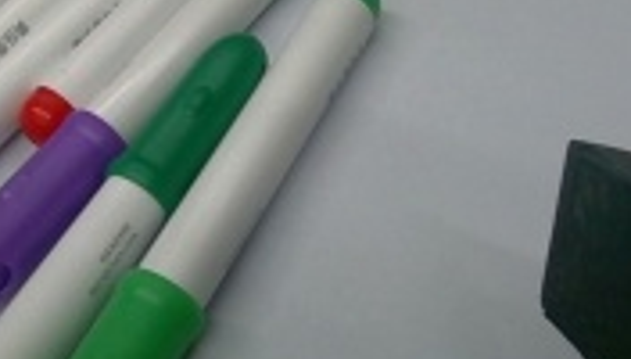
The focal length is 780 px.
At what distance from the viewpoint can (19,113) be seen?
174 millimetres

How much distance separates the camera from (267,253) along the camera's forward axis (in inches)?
6.28

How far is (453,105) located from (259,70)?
0.141 ft

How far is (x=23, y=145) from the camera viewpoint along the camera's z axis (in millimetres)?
178

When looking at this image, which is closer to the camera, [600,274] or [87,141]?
[600,274]

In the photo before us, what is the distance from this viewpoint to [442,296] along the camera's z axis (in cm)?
15.3

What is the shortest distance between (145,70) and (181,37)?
0.041 feet

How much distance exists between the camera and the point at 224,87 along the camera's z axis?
0.168 m

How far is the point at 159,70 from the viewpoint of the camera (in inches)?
6.86

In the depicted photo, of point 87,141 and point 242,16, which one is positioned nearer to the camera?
point 87,141

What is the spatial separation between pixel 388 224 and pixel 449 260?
0.014 metres

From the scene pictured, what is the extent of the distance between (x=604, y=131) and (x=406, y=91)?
40 mm

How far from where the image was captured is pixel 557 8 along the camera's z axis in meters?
0.194

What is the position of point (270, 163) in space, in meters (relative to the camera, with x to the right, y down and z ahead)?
(-0.010, -0.003, 0.160)

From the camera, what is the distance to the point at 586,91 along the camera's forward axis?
0.179 m

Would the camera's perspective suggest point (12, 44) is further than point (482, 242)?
Yes

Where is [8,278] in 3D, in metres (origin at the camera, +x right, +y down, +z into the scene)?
(-0.061, 0.020, 0.148)
